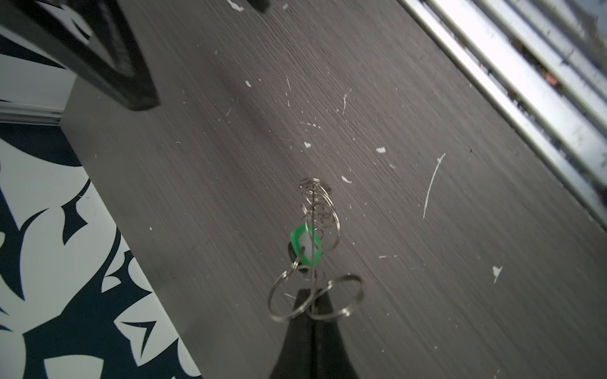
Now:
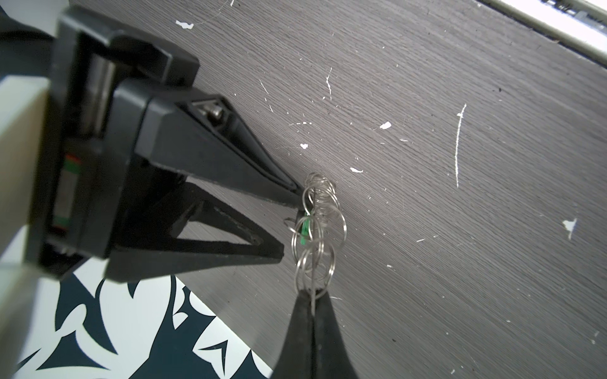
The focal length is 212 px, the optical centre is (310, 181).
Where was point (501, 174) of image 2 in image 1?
[458, 216]
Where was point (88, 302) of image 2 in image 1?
[9, 233]
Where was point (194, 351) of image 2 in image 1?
[116, 322]
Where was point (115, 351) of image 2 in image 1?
[22, 297]
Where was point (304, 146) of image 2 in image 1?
[307, 145]
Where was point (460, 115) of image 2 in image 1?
[439, 160]
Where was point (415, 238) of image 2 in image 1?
[378, 254]
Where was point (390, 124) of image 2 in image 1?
[384, 150]
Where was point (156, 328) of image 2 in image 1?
[80, 286]
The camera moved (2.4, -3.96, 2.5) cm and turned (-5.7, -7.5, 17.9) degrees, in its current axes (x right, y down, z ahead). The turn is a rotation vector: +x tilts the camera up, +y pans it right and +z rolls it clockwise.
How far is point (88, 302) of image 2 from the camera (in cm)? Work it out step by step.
Match in image 1: (9, 233)
Lens distortion: small, but non-square pixels can throw off triangulation
Depth by eye ≈ 49.2 cm
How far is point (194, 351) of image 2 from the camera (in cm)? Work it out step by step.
Match in image 1: (116, 322)
Lens distortion: small, but non-square pixels can throw off triangulation
Depth by eye ≈ 51.1 cm
